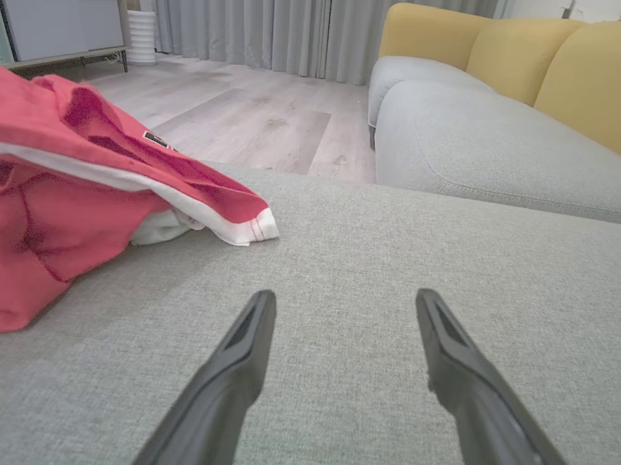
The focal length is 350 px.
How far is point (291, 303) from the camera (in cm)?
20.9
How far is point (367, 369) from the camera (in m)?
0.179
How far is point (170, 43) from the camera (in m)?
3.212
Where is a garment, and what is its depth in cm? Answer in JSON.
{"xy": [12, 214], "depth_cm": 16.9}
